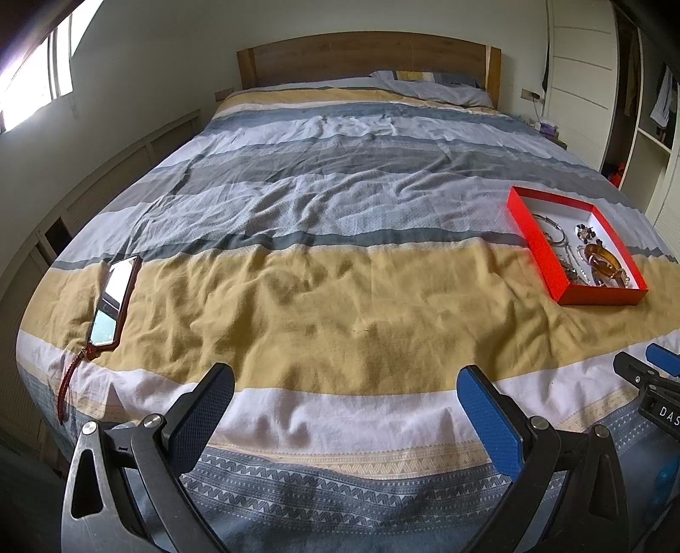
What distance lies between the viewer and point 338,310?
231 mm

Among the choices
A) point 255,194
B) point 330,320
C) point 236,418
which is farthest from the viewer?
point 255,194

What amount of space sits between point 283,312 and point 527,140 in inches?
41.32

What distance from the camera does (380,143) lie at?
0.55 metres

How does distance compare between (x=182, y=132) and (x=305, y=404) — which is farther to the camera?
(x=182, y=132)

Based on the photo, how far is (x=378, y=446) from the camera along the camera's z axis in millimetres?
144

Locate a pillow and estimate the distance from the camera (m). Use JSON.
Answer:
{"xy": [416, 76], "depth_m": 1.238}

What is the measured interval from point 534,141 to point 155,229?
119.9 centimetres

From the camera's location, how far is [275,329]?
0.735 ft

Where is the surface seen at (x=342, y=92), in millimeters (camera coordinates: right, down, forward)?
(-19, -1059, 1116)

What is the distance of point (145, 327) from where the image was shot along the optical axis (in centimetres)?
23.6

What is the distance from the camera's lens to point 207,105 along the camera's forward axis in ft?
4.89

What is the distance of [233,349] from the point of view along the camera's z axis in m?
0.22

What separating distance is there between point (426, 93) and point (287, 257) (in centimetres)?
152.8

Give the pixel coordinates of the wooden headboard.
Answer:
(360, 55)

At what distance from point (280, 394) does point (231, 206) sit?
318 mm

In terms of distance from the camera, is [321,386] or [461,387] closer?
[461,387]

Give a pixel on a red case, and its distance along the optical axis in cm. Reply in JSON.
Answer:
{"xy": [554, 275], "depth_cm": 22.8}

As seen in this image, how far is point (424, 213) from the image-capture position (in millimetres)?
332

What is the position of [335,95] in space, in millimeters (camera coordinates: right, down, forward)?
(-57, -1023, 1107)
